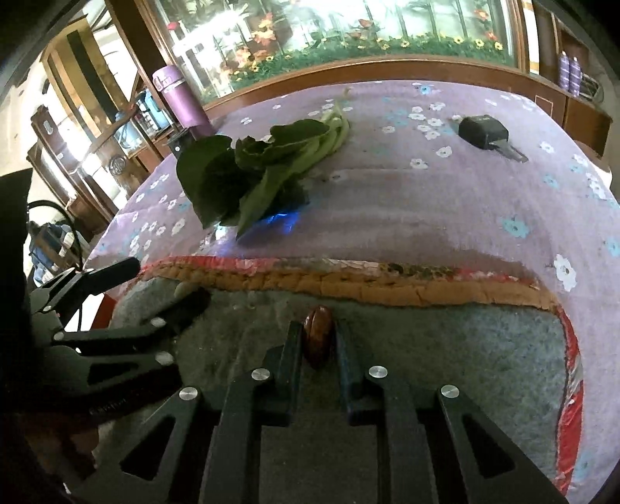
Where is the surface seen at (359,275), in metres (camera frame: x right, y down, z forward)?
(0.024, 0.005, 0.131)

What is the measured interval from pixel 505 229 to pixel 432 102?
26.2 cm

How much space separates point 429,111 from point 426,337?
0.312 metres

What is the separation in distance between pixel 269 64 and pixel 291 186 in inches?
46.48

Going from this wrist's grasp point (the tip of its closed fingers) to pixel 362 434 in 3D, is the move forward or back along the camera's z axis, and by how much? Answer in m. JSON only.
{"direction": "back", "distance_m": 0.037}

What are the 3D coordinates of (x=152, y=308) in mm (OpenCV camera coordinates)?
(-144, 36, 171)

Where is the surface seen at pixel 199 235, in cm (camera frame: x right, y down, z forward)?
(-12.2, -3.2, 22.5)

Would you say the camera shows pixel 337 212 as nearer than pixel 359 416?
No

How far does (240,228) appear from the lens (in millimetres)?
160

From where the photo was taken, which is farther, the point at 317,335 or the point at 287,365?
the point at 317,335

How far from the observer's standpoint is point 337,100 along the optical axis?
354mm

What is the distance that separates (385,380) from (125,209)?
556 millimetres

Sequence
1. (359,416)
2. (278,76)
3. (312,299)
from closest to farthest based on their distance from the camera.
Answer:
(359,416) < (312,299) < (278,76)

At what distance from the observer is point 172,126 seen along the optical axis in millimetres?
1113

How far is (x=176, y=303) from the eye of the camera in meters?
0.114

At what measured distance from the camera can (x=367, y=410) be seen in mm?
63

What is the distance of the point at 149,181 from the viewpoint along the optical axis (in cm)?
42.5

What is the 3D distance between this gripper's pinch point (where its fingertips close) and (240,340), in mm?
48

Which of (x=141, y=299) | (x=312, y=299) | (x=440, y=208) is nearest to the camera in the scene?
(x=312, y=299)

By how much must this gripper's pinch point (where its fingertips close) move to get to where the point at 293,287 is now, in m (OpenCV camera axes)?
(-0.015, -0.025, 0.013)

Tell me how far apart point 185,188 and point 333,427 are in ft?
0.687

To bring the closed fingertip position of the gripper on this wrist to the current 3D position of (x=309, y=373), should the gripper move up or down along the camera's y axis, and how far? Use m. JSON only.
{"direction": "down", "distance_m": 0.019}

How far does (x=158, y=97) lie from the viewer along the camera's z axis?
0.961 meters

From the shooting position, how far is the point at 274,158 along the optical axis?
0.160 m

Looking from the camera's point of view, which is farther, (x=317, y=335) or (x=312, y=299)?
(x=312, y=299)

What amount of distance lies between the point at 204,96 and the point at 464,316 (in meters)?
1.583

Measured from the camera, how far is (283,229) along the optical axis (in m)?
0.185
